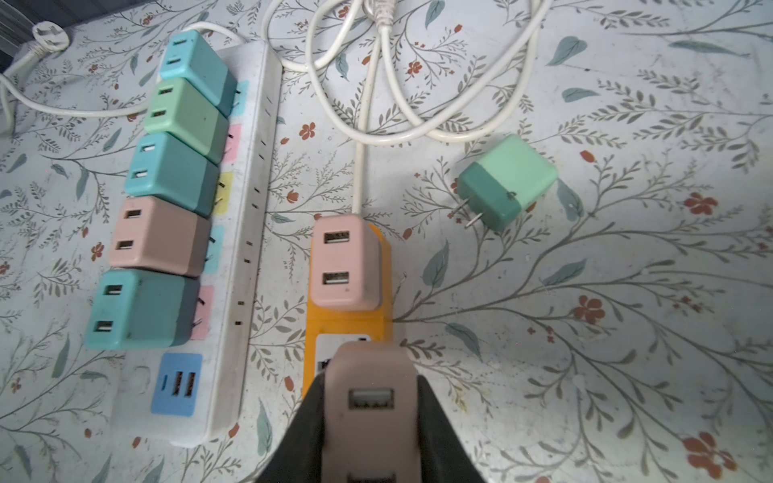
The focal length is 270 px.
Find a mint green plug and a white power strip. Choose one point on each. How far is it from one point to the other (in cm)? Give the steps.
Mint green plug: pixel (503, 182), depth ≈ 16.8 cm
White power strip: pixel (207, 399), depth ≈ 16.9 cm
Difference across the image ≈ 22.3 cm
Depth difference = 16.9 − 16.8 = 0.1 cm
Distance = √(difference across the image² + depth difference²) = √(22.3² + 0.1²) = 22.3 cm
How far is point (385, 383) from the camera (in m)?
0.071
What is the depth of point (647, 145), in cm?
18.1
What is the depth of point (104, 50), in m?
0.370
